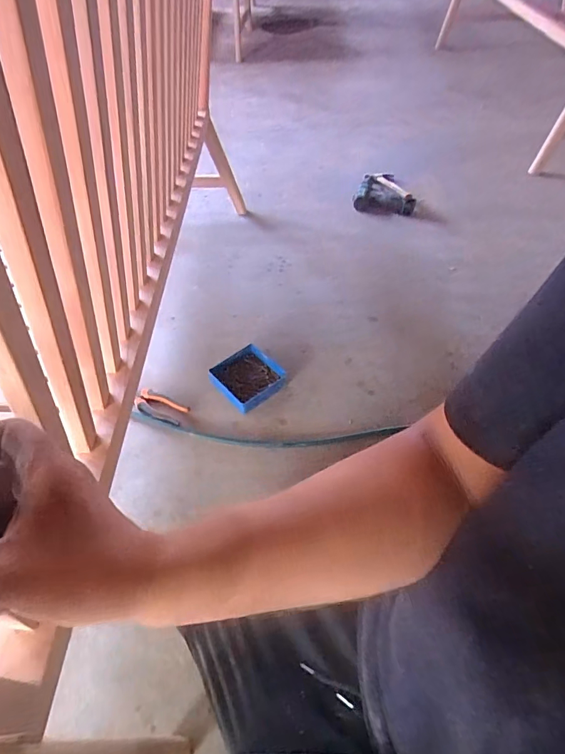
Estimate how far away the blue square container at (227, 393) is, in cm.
103.4
